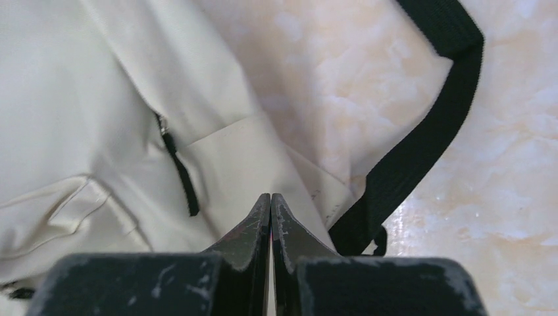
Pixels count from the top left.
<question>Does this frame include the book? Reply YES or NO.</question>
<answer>NO.</answer>
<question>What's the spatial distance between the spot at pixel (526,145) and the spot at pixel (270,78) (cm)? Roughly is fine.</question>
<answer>17 cm.</answer>
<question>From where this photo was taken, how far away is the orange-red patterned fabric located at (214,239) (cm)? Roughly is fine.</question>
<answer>This photo doesn't show any orange-red patterned fabric.</answer>
